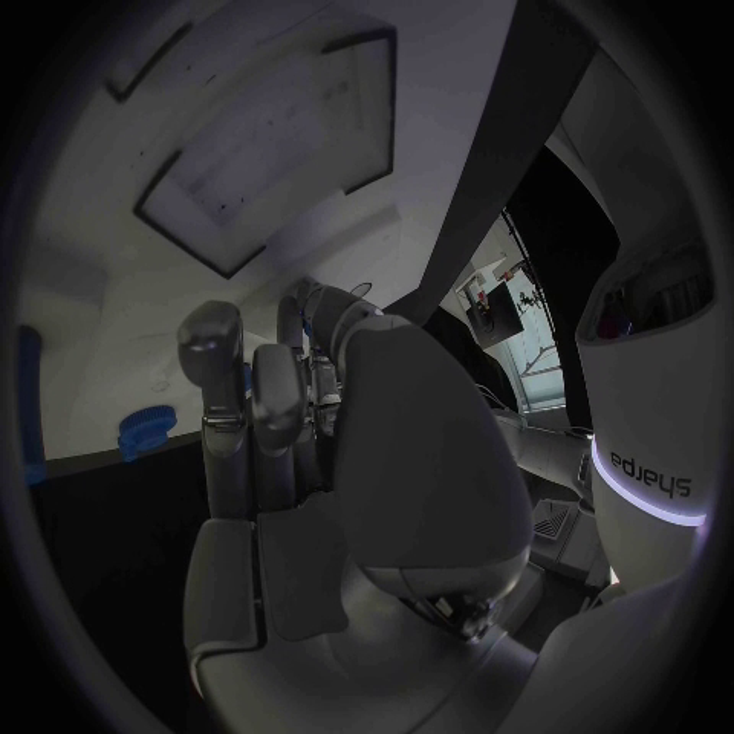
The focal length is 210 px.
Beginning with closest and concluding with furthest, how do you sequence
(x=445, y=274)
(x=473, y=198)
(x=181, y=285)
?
(x=181, y=285)
(x=473, y=198)
(x=445, y=274)

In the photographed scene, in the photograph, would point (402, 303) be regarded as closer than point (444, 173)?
No

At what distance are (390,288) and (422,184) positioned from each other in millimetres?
114

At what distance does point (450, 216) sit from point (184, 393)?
265 mm

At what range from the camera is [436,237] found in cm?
16.6

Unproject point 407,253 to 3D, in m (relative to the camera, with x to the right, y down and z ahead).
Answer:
(0.039, -0.078, 0.164)

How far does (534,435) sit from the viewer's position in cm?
38.6

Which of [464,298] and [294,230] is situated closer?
[294,230]

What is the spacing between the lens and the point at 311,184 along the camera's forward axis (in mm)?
53

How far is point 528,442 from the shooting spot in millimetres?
391

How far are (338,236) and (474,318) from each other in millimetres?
1906

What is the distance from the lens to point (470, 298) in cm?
157.8

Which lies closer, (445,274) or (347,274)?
(347,274)

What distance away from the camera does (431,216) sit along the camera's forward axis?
0.434 ft

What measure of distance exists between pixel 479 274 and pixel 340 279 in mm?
1630

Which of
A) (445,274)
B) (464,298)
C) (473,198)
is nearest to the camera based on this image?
(473,198)

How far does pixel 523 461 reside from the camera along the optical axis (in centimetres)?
39.2

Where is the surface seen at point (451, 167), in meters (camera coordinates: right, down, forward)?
(0.053, -0.095, 0.094)

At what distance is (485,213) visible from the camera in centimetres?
16.8

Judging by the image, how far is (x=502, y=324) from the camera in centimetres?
146.9

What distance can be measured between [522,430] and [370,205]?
548 mm

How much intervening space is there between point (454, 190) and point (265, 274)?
5.14 inches

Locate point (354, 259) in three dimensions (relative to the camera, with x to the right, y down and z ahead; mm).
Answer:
(-5, -54, 122)
